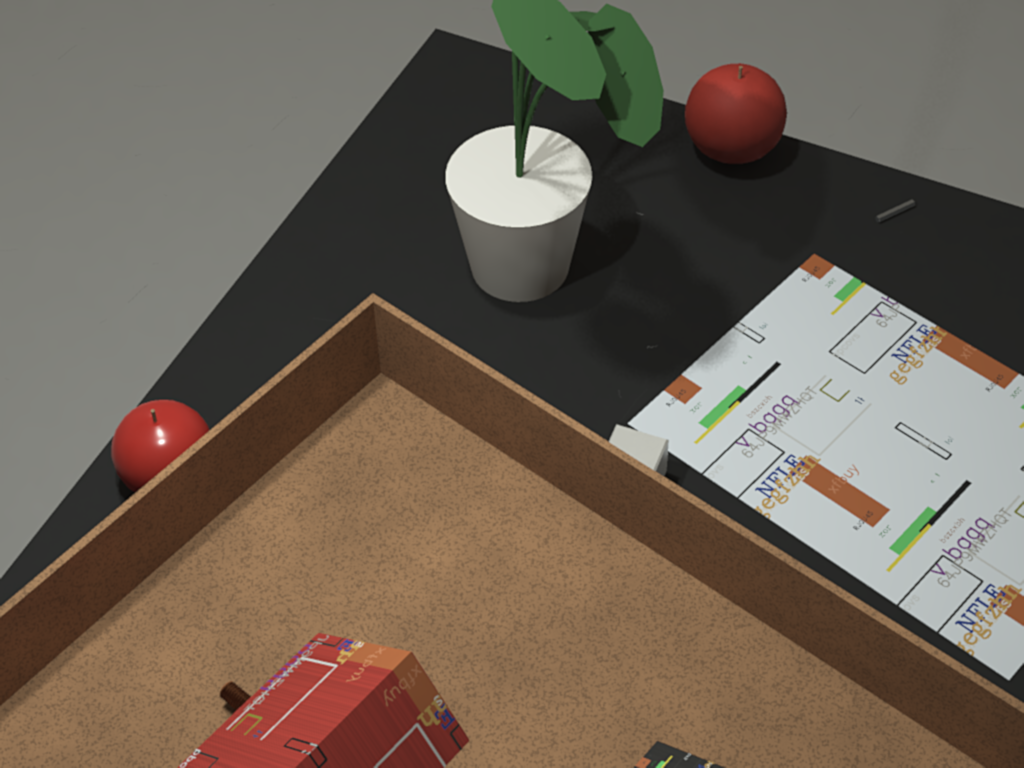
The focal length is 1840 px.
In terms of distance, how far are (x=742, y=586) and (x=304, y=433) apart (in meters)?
0.309

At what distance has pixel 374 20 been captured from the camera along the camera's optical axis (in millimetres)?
2660

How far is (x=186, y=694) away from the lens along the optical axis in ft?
3.617

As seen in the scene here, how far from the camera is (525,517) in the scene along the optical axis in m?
1.183

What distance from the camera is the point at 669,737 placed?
1.079 meters

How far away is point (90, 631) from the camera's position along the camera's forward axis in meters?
1.132

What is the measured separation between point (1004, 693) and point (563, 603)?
0.273 m

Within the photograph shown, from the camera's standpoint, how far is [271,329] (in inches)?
50.93

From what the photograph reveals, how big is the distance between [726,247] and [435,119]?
25.7 cm

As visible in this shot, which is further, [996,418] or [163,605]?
[996,418]

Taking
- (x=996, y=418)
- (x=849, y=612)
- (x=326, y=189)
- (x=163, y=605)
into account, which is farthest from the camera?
(x=326, y=189)

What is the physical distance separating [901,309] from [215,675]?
540 millimetres

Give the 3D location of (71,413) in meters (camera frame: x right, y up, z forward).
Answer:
(-0.525, -0.035, 2.197)

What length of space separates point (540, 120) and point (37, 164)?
4.069 ft

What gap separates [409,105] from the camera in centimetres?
144.3

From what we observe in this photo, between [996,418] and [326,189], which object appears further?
[326,189]

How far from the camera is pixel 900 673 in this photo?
1.062 metres

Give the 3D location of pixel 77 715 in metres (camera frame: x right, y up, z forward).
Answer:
(-0.258, -0.197, 1.094)

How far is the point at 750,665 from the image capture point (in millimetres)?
1110

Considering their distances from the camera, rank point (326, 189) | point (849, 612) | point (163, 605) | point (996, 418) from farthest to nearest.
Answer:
point (326, 189) → point (996, 418) → point (163, 605) → point (849, 612)

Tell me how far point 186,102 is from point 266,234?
11.41 inches

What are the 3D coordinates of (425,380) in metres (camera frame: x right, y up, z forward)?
(-0.058, 0.002, 1.226)
